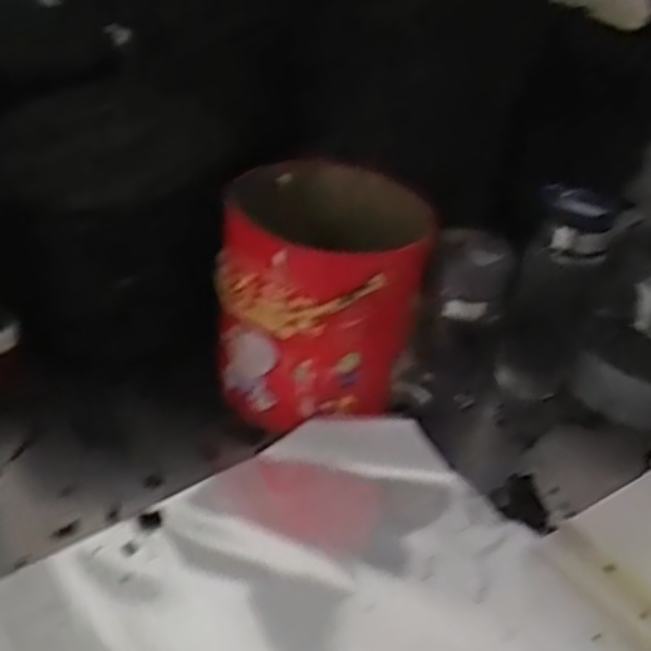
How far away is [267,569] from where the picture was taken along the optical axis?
0.613m

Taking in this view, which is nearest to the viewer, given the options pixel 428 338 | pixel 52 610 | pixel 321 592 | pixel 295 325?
pixel 52 610

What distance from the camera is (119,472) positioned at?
691 millimetres

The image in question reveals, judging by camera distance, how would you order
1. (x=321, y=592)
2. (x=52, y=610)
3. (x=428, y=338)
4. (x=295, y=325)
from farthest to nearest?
1. (x=428, y=338)
2. (x=295, y=325)
3. (x=321, y=592)
4. (x=52, y=610)

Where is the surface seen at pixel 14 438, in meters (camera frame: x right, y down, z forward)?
(-0.254, 0.092, 0.689)

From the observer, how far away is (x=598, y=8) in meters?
0.947

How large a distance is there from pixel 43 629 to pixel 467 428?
0.458 m

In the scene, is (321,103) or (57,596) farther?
(321,103)

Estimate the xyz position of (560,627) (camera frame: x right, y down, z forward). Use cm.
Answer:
(16.5, 21.1, 60.1)

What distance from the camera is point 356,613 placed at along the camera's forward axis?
592 millimetres

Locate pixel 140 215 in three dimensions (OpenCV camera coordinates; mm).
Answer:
(-158, -94, 714)

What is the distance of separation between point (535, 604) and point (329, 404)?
22.9 centimetres

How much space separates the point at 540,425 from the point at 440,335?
15.0 cm

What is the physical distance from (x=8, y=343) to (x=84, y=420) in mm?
91

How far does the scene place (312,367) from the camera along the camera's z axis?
2.319ft

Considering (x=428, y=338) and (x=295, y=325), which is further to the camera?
(x=428, y=338)

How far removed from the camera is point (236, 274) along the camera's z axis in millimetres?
680

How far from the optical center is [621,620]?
60.5 centimetres

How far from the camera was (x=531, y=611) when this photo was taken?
1.988ft

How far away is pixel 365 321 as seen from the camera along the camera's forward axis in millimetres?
690

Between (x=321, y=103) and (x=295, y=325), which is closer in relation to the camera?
(x=295, y=325)

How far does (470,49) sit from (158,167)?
0.296 m

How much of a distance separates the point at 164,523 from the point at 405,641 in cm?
19.4
